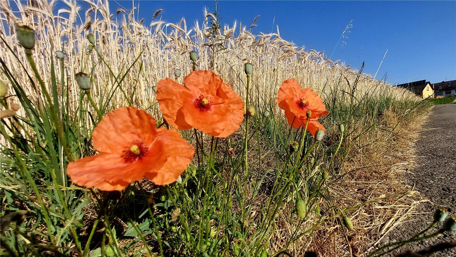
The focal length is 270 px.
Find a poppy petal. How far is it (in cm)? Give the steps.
Position in the image: (123, 129)
Edge pixels: (93, 139), (154, 119)
Size in pixels = √((154 − 93)² + (139 − 119)²) = 64 px
Real size ≈ 4.0 cm
Distance = focal length × real size ÷ size in pixels = 270 × 4.0 ÷ 64 = 16.9 cm
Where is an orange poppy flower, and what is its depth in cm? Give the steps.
Position in the image: (131, 152)
Edge pixels: (69, 163), (193, 146)
Size in pixels = √((193 − 69)² + (163 − 146)²) = 125 px
Real size ≈ 7.4 cm
Distance = focal length × real size ÷ size in pixels = 270 × 7.4 ÷ 125 = 16.0 cm
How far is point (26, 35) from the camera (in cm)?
13.0
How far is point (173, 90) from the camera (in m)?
0.186
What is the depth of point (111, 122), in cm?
16.5
